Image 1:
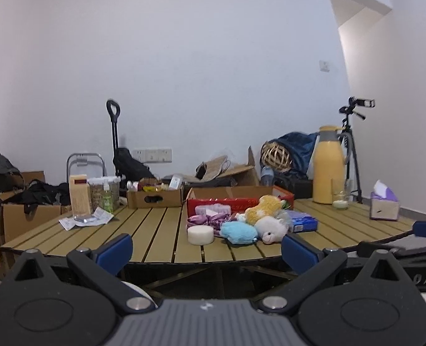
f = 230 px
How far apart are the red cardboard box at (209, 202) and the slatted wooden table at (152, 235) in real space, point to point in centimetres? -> Roughly 19.4 cm.
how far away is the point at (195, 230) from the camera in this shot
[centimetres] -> Roughly 51.0 cm.
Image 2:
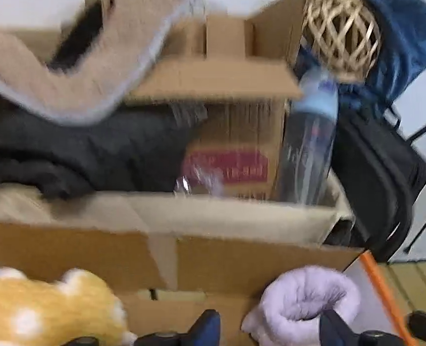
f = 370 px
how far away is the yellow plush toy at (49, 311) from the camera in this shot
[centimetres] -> Roughly 19.7 cm.
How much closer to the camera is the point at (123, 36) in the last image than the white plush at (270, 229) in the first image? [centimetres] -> 8.3 cm.
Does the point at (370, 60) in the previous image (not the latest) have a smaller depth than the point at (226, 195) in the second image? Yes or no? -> No.
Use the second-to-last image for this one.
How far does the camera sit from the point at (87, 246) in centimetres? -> Roughly 47.4 cm.
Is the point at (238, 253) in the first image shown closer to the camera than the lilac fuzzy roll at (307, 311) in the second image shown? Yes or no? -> No.
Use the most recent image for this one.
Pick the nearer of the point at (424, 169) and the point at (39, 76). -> The point at (39, 76).
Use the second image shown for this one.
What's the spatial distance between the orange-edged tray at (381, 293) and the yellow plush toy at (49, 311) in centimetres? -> Roughly 25.3 cm.
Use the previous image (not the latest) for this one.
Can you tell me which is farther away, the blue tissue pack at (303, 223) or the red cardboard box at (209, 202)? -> The red cardboard box.
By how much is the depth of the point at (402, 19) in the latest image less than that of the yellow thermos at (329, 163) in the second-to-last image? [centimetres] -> 17.0 cm.
